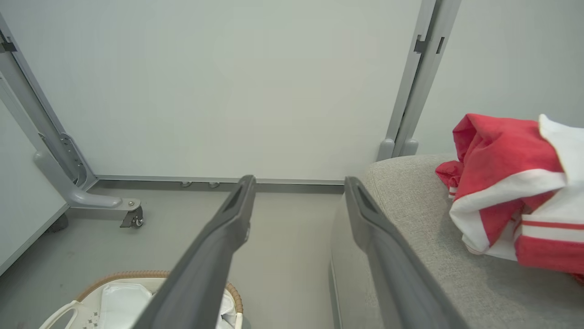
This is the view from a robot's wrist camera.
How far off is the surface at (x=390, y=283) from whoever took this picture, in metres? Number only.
0.062
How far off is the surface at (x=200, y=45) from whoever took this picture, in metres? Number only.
0.509
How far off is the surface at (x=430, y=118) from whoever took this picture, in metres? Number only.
0.604
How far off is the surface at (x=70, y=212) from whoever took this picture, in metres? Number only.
0.704
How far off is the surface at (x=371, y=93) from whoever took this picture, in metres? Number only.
0.568
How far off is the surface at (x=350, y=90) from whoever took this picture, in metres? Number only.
0.565
